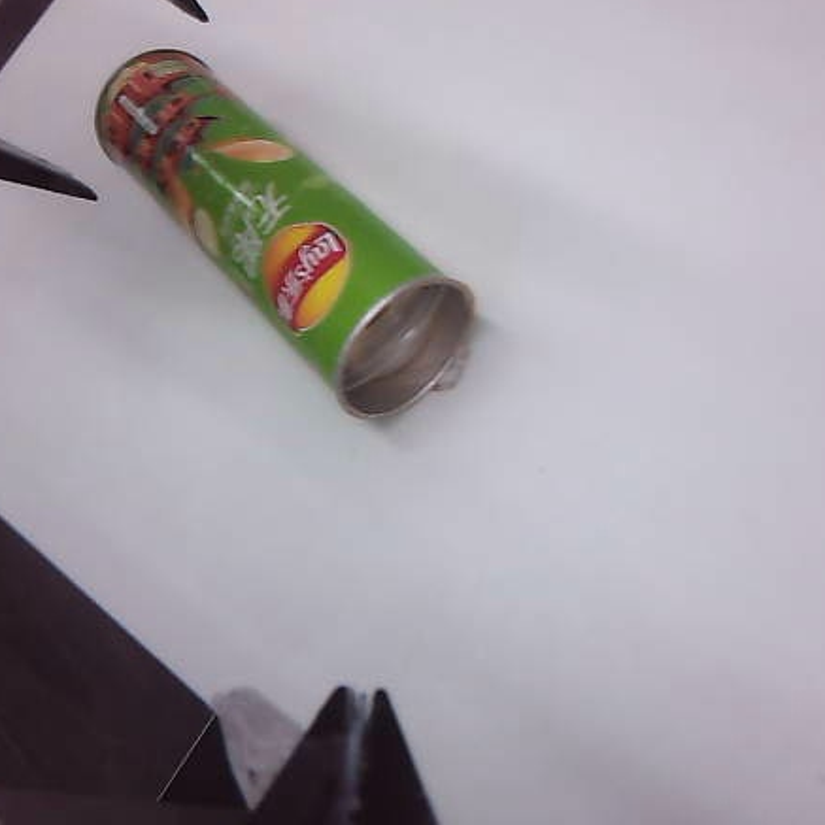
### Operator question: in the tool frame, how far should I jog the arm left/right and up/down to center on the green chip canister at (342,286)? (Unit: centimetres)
left 3.2, down 5.9

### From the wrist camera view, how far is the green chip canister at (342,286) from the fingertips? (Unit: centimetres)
23.7

